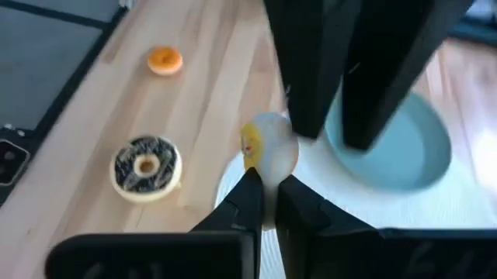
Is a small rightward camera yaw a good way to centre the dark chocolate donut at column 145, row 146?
no
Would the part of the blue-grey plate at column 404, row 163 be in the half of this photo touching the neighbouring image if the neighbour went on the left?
no
